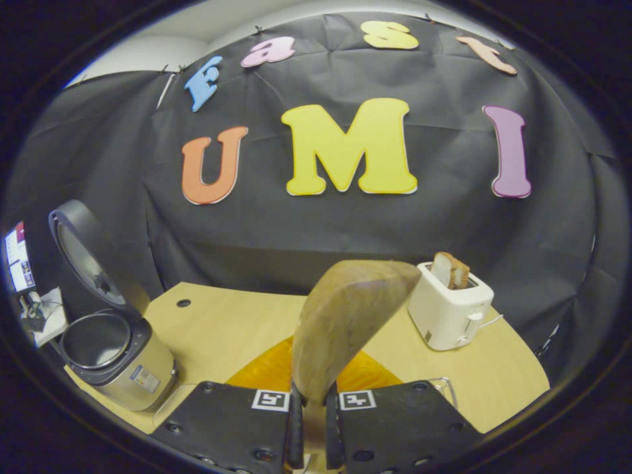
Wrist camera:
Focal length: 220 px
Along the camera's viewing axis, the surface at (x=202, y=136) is 27.0 in out.
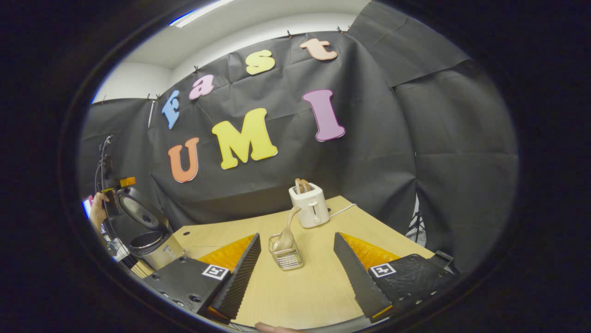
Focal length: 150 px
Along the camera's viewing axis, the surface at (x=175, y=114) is 32.1 in out.
